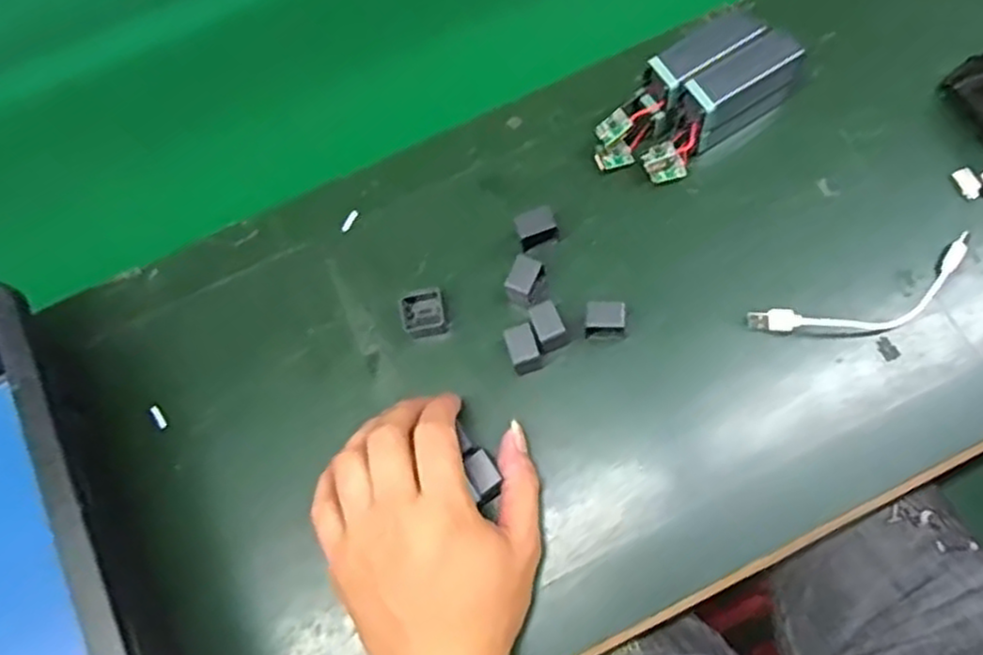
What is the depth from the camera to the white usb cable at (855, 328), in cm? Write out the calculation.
Edges: (749, 326), (969, 244)
Physical size across the view ≈ 14.2 cm
Size in the image = √((969 - 749)² + (326 - 244)²) = 235 px
Focal length ≈ 730 px
Depth = focal length · physical size / size in the image = 730 · 14.2 / 235 = 44.1 cm
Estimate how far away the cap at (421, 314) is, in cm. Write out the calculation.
Edges: (419, 290), (428, 338)
Physical size across the view ≈ 3.0 cm
Size in the image = √((428 - 419)² + (338 - 290)²) = 49 px
Depth = focal length · physical size / size in the image = 730 · 3.0 / 49 = 44.7 cm
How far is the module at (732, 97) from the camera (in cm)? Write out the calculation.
Edges: (640, 165), (800, 45)
Physical size across the view ≈ 12.7 cm
Size in the image = √((800 - 640)² + (165 - 45)²) = 200 px
Depth = focal length · physical size / size in the image = 730 · 12.7 / 200 = 46.4 cm
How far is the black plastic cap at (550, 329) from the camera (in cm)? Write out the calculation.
Edges: (538, 302), (558, 348)
Physical size across the view ≈ 3.0 cm
Size in the image = √((558 - 538)² + (348 - 302)²) = 50 px
Depth = focal length · physical size / size in the image = 730 · 3.0 / 50 = 43.8 cm
